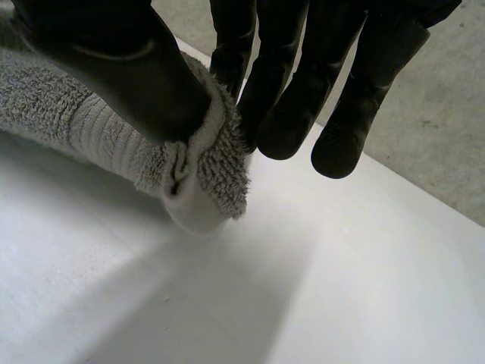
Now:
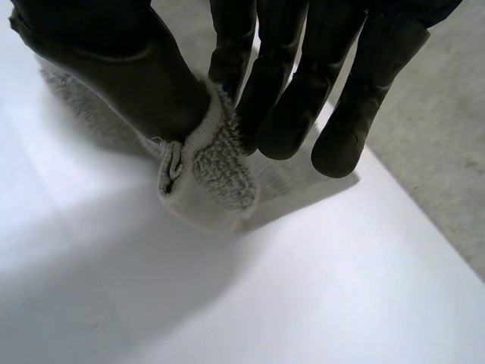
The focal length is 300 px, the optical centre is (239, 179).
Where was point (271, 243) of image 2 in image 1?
[284, 219]
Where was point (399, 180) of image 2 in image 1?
[372, 155]
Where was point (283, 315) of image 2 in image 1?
[314, 271]
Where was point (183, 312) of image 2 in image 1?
[232, 280]
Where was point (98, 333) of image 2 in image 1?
[170, 305]
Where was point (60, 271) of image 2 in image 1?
[123, 265]
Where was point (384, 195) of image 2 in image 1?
[364, 168]
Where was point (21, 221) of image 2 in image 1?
[79, 233]
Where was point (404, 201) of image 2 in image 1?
[382, 170]
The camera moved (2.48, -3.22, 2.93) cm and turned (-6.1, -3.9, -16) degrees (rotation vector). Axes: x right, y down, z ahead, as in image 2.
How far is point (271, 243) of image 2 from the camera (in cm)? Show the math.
Match in image 1: (284, 219)
Lens distortion: small
Without the rotation = (284, 219) rotated by (6.1, 3.9, 16) degrees = (296, 201)
Disparity in y = 201 - 243 = -42 px
Pixels from centre = 201 - 179 = 22 px
Depth = (focal length * move down - pixels from centre * move ahead) / disparity = (300 * (-3.22) - 22 * 2.93) / (-42) = (-966 - 64.46) / (-42) = -1030.46 / (-42) = 24.5 cm
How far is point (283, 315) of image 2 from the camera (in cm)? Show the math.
Match in image 1: (314, 271)
Lens distortion: small
Without the rotation = (314, 271) rotated by (6.1, 3.9, 16) degrees = (310, 258)
Disparity in y = 258 - 315 = -57 px
Pixels from centre = 258 - 179 = 79 px
Depth = (focal length * move down - pixels from centre * move ahead) / disparity = (300 * (-3.22) - 79 * 2.93) / (-57) = (-966 - 231.47) / (-57) = -1197.47 / (-57) = 21.0 cm
